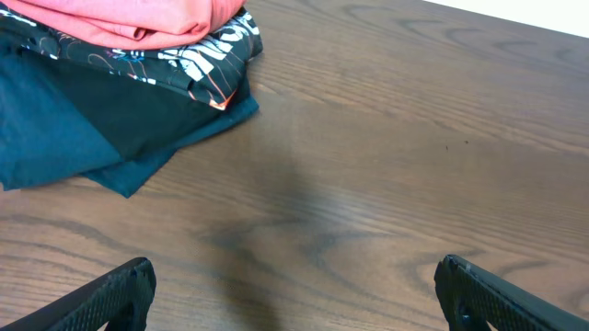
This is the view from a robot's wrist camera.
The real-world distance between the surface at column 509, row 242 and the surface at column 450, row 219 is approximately 0.077 m.
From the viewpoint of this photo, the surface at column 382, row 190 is 0.373 m away.
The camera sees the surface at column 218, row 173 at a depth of 0.352 m.
